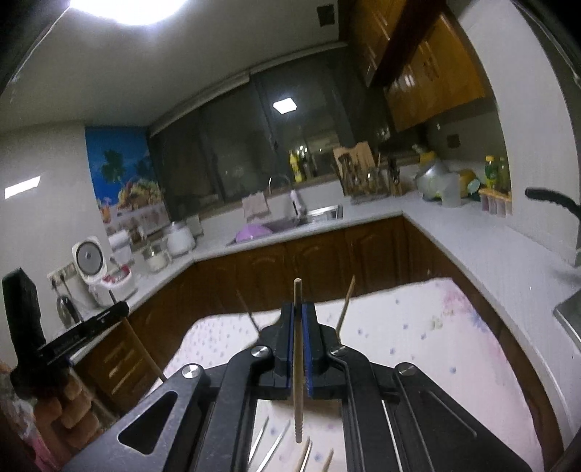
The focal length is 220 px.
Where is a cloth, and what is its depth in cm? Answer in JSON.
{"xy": [255, 205], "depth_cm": 185.5}
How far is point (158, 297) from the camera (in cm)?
115.1
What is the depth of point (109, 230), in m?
1.414
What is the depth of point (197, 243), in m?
2.005
